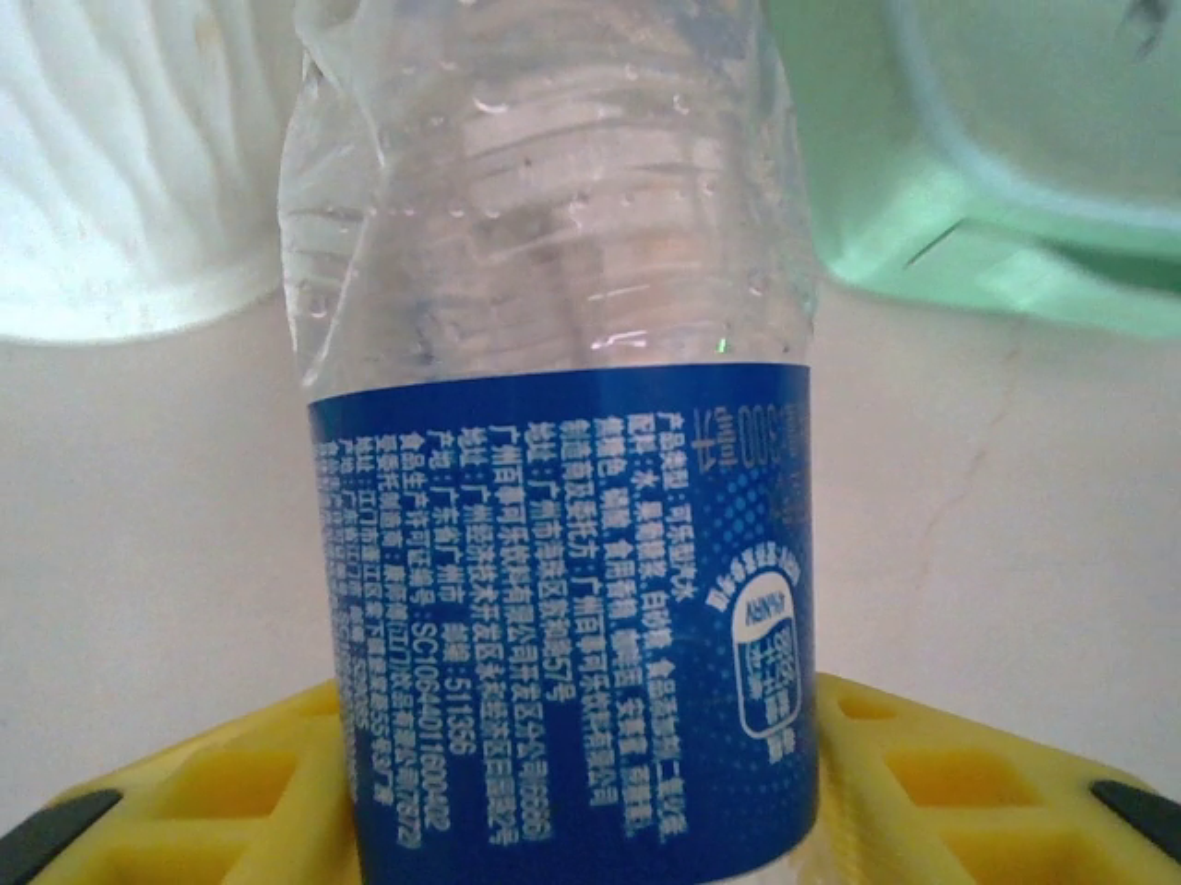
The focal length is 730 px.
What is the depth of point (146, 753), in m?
0.217
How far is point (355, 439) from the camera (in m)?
0.060
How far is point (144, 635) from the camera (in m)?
0.226
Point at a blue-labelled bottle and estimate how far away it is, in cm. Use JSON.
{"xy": [550, 281], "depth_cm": 6.1}
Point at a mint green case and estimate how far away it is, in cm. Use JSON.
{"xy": [990, 142], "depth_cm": 25.1}
